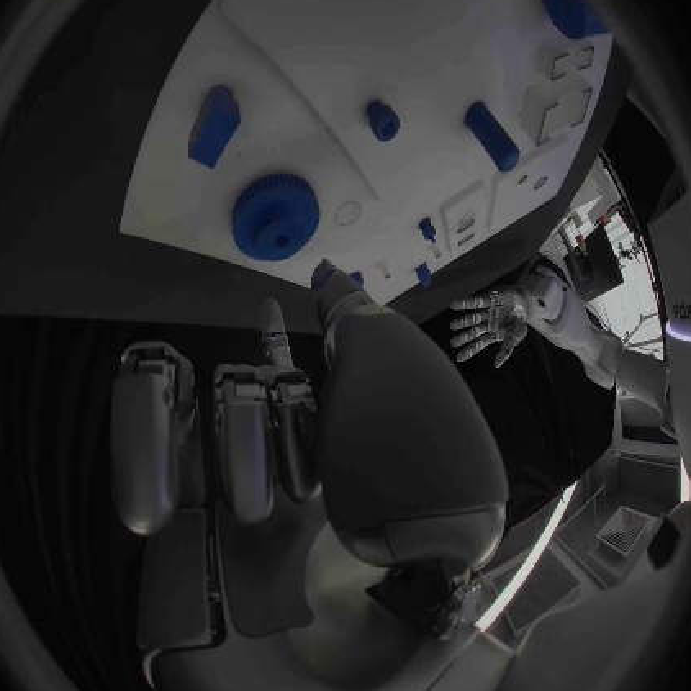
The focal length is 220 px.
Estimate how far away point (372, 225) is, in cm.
19.1
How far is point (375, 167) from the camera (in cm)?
11.9
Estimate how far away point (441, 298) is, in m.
0.529
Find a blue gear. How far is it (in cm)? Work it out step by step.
Position in the image: (275, 218)
Edges: (275, 172), (275, 261)
Size in the image = 261 − 172 = 89 px
True size ≈ 5.1 cm
Distance = focal length × true size / size in the image = 220 × 5.1 / 89 = 12.6 cm
